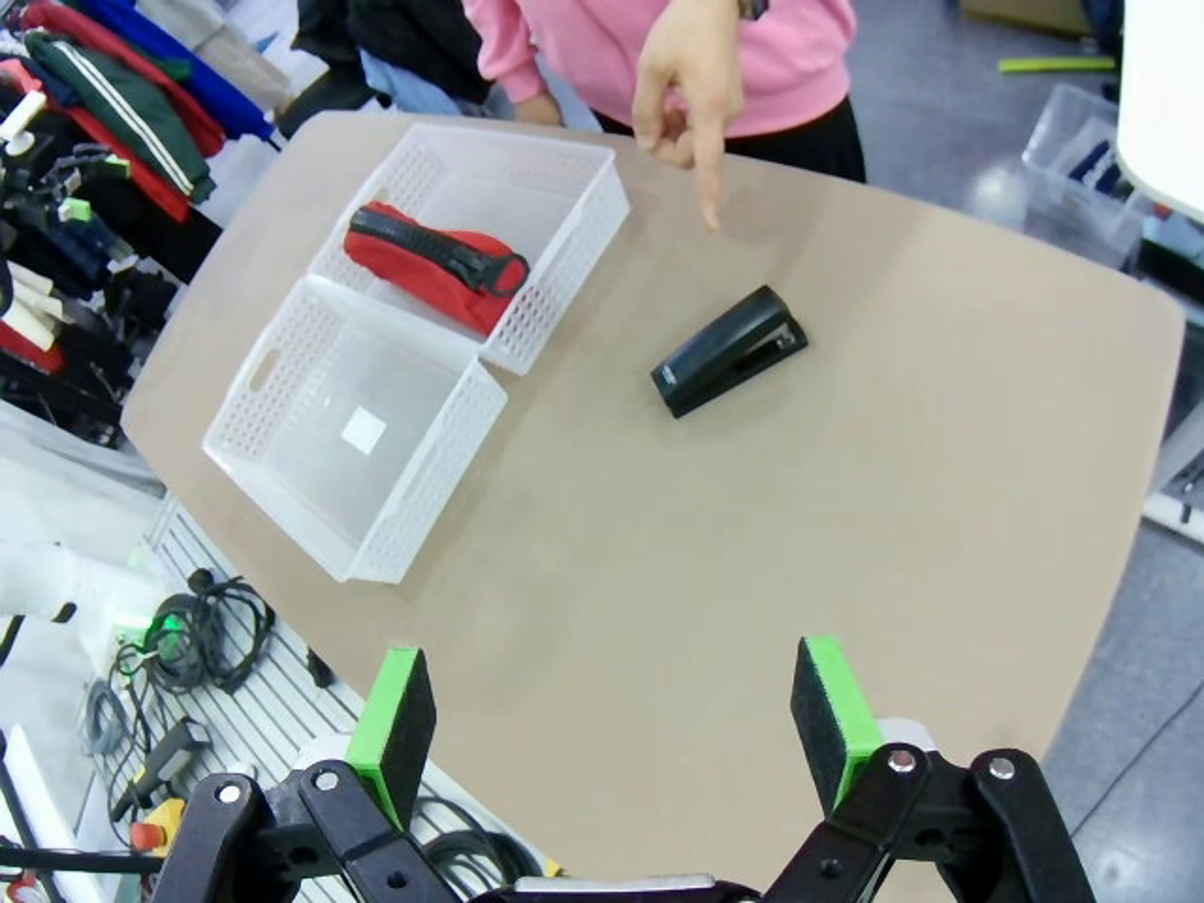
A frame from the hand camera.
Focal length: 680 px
longest dimension the stapler near [732, 350]
Options: 11 cm | 5 cm
Answer: 11 cm
